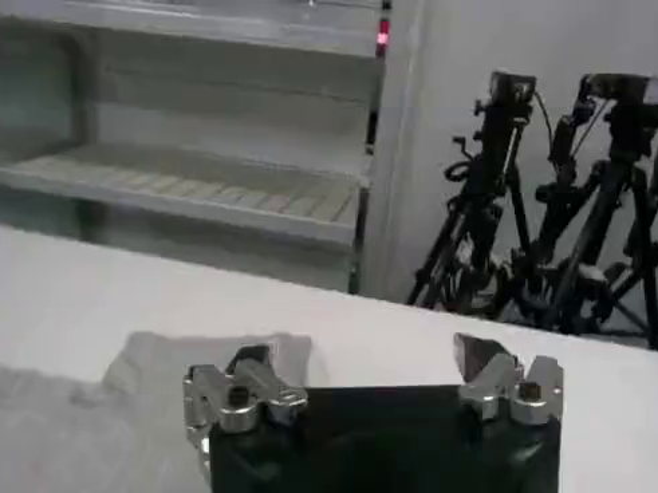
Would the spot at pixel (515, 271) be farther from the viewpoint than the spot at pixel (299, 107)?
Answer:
no
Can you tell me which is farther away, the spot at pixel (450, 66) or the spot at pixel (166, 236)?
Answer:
the spot at pixel (166, 236)
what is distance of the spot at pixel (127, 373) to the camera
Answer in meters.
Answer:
approx. 0.39 m
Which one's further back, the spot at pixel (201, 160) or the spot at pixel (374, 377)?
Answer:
the spot at pixel (201, 160)
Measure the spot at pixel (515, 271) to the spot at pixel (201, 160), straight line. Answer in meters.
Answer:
approx. 0.91 m
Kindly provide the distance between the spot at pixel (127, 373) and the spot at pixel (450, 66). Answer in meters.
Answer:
approx. 1.18 m
